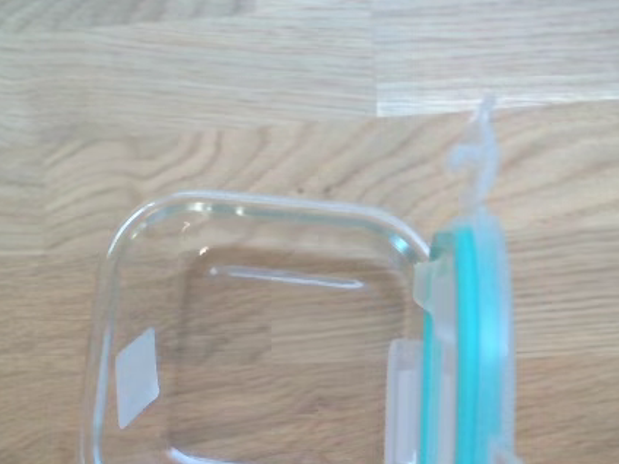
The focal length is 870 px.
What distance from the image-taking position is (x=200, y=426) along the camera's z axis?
0.37 metres

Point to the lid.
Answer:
(469, 381)

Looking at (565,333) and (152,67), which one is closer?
(565,333)

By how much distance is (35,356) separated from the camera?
0.38 metres

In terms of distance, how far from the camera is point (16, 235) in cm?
38.8

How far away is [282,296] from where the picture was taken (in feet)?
1.21

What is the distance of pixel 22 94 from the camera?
393 millimetres

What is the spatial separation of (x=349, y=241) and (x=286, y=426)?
81 millimetres

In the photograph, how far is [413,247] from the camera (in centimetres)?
36.3

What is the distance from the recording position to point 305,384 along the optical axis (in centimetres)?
36.5

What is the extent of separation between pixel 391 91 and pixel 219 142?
77 millimetres

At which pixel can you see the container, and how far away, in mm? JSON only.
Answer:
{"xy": [251, 366], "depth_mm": 368}

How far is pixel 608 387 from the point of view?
0.35 meters

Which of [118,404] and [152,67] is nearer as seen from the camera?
[118,404]

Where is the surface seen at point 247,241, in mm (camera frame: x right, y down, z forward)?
(-26, 4, 372)

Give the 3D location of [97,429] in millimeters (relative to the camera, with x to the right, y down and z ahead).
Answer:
(-89, 83, 371)

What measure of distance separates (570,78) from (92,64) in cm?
20.6

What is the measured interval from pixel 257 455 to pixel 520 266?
0.13 m
